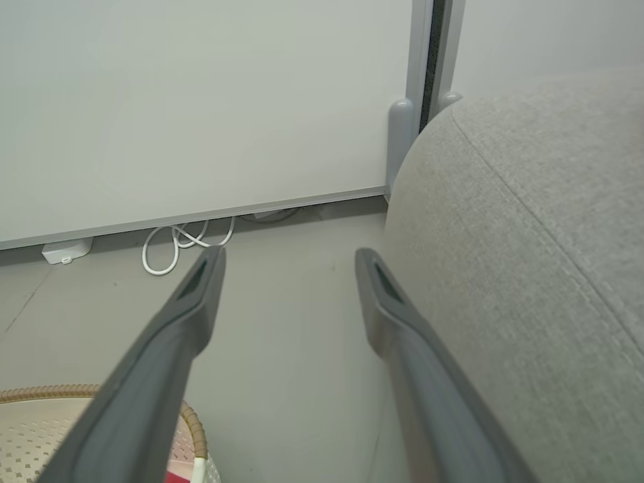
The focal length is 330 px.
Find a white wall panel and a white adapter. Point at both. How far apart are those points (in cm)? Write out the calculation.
White wall panel: pixel (135, 101), depth ≈ 50.5 cm
White adapter: pixel (66, 251), depth ≈ 70.9 cm
Gap across the image ≈ 34.7 cm
Depth gap = 70.9 − 50.5 = 20.4 cm
Distance = √(gap across the image² + depth gap²) = √(34.7² + 20.4²) = 40.3 cm
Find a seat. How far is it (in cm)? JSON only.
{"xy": [571, 236], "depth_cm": 14.1}
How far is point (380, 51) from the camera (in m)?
0.482
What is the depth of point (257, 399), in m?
0.445
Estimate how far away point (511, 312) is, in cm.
15.0
